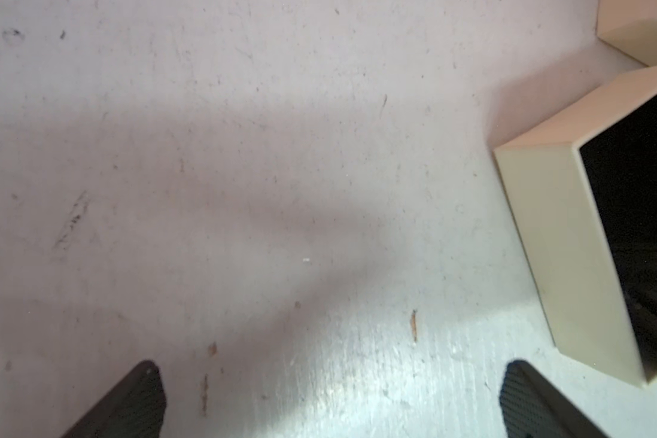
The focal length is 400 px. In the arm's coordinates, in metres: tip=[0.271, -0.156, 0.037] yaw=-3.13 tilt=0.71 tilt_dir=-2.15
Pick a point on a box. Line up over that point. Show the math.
Box: pixel (578, 191)
Spot straight below the gripper: (293, 351)
Gap right in the image ≈ 0.087 m
Gap up in the image ≈ 0.043 m
Image right, in the arm's axes = (cos(yaw), sin(yaw)) = (cos(-3.13), sin(-3.13)) = (-1.000, -0.012)
Image up, in the arm's axes = (-sin(yaw), cos(yaw)) = (0.012, -1.000)
Move = gap right × image right + gap up × image up = 0.087 × (-1.000, -0.012) + 0.043 × (0.012, -1.000) = (-0.086, -0.044) m
Target = tip + move = (0.271, -0.156) + (-0.086, -0.044) = (0.185, -0.200) m
Distance to move = √((-0.086)² + (-0.044)²) = 0.097 m
Lined up to begin with (within 0.02 m)? 0.097 ≥ 0.02, so no
